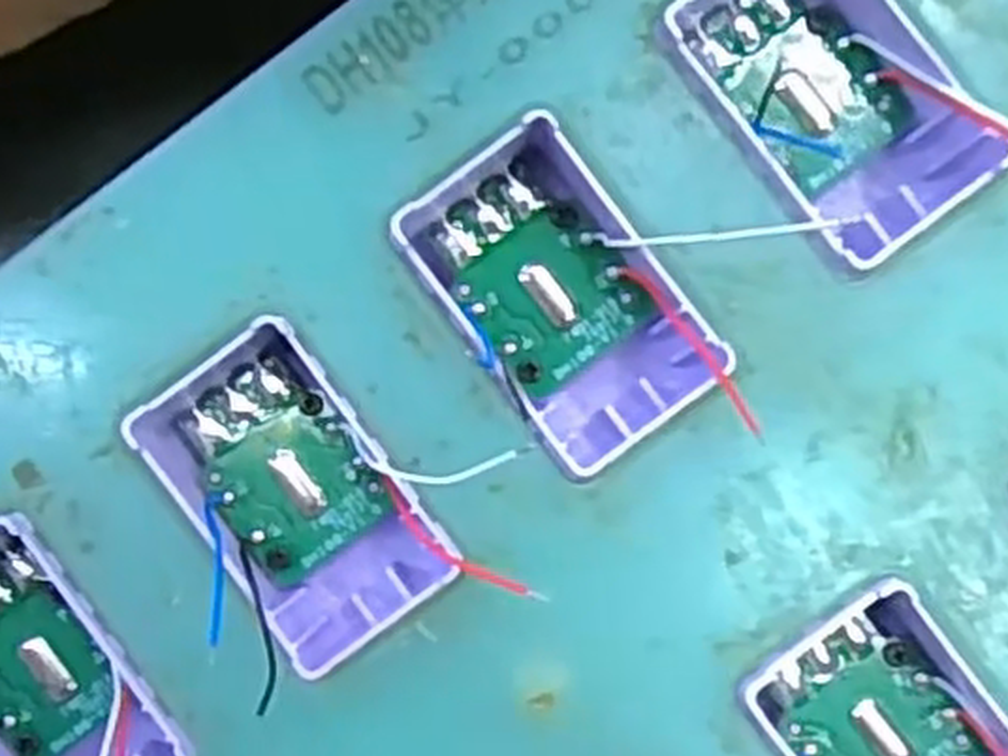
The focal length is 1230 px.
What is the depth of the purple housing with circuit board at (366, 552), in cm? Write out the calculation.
Edge pixels: (196, 365), (392, 626)
Actual size ≈ 3.3 cm
Apparent size = √((392 − 196)² + (626 − 365)²) = 326 px
Distance from the camera = focal length × actual size / apparent size = 1230 × 3.3 / 326 = 12.5 cm
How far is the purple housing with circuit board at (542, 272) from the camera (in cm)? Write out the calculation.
Edge pixels: (463, 163), (661, 427)
Actual size ≈ 3.3 cm
Apparent size = √((661 − 463)² + (427 − 163)²) = 330 px
Distance from the camera = focal length × actual size / apparent size = 1230 × 3.3 / 330 = 12.3 cm
